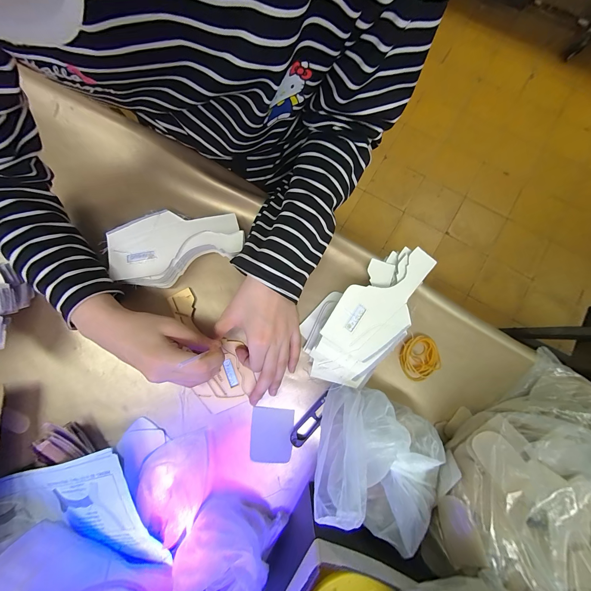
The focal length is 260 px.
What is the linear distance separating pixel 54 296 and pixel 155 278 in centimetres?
9.6

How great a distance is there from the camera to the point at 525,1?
1107mm

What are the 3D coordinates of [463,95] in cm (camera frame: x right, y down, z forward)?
(79.1, -94.3, 121.3)

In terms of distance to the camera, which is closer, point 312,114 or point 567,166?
point 312,114

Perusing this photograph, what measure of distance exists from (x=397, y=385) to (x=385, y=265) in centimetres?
15.6

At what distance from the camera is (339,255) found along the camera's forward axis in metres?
0.36

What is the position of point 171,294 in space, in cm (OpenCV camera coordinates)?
(-16.8, -0.1, 34.9)

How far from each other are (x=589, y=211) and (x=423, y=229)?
0.61 metres

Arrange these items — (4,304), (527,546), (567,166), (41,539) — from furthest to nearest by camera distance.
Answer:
(567,166), (4,304), (41,539), (527,546)

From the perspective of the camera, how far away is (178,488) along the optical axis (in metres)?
0.29

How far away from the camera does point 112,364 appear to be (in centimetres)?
33.6

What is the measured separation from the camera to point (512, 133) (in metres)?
1.09

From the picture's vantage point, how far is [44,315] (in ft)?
1.13

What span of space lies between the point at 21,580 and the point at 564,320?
1463 mm

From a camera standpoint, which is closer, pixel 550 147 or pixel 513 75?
pixel 550 147

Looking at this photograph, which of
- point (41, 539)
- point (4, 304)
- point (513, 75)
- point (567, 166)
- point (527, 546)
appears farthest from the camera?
point (513, 75)

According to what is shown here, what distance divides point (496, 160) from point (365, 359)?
1.27m

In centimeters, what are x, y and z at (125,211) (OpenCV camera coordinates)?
(-24.9, -12.3, 37.7)

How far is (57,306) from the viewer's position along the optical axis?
0.27 meters

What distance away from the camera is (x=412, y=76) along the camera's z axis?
0.26 m

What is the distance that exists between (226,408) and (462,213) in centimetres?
120.4

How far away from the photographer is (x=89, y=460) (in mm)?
273

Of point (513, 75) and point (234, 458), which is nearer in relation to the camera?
point (234, 458)
